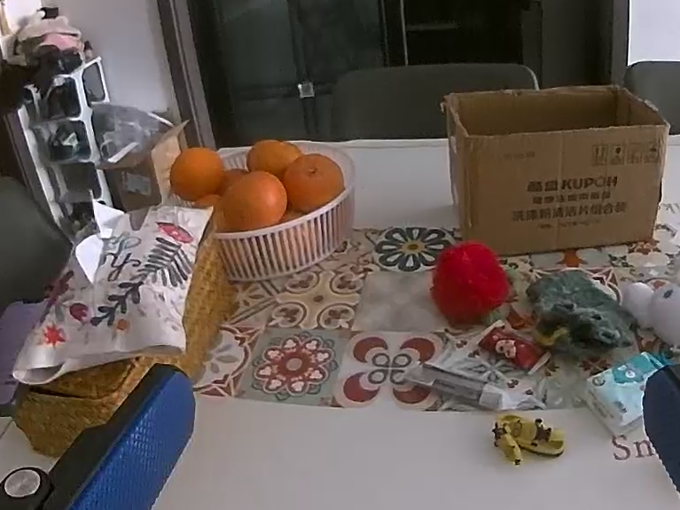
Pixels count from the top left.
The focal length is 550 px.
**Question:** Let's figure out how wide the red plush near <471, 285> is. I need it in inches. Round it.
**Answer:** My estimate is 3 inches.

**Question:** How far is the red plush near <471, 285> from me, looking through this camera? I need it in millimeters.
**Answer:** Around 502 millimeters.

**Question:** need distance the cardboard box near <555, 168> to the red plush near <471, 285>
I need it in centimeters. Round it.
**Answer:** That's roughly 16 centimeters.

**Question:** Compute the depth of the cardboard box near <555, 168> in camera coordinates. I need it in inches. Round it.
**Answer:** It's about 22 inches away.

